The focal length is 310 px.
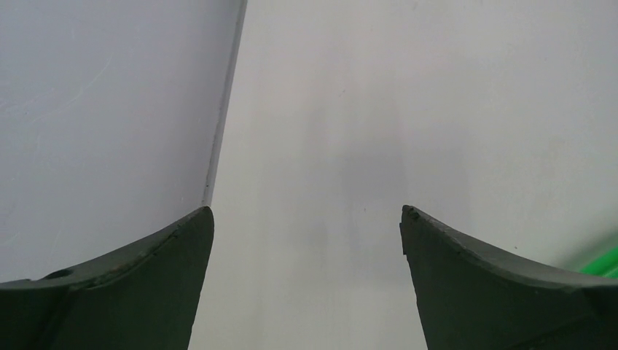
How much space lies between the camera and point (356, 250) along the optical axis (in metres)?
0.250

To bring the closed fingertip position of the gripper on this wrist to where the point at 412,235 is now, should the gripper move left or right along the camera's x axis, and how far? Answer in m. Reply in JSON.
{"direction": "right", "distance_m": 0.044}

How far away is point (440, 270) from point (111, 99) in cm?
36.5

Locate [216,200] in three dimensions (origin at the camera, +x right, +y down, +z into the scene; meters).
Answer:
(-0.104, 0.027, 0.347)

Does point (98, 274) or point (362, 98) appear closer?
point (98, 274)

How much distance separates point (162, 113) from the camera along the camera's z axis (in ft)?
1.280

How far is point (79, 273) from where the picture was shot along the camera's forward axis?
73 millimetres

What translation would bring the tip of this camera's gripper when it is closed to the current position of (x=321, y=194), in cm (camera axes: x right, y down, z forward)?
(1.1, -0.1, 13.6)

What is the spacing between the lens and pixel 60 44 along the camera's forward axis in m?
0.299

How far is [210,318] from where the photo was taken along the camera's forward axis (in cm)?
29.5

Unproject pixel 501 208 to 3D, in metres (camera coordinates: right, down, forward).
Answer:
(0.130, 0.022, 0.213)

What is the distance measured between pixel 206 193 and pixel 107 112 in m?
0.150

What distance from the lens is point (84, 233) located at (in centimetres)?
29.5

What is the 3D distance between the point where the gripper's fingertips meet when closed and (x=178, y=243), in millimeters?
60

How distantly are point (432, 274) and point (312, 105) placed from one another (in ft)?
0.813

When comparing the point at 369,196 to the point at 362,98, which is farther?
the point at 362,98

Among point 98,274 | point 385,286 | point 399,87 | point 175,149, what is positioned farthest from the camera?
point 175,149

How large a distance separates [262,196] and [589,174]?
0.840 ft

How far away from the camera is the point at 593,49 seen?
0.221m

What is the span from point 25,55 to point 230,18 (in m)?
0.326

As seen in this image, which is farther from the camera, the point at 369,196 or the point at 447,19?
the point at 447,19

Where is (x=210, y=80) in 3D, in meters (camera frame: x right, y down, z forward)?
(-0.150, -0.144, 0.469)

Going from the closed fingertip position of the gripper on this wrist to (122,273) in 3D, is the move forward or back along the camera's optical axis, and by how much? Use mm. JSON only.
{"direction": "back", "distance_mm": 73}

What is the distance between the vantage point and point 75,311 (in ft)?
0.202

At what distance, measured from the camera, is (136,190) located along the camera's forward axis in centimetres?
34.6

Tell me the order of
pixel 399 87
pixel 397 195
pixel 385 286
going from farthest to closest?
pixel 399 87, pixel 397 195, pixel 385 286

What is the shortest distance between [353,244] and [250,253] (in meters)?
0.104
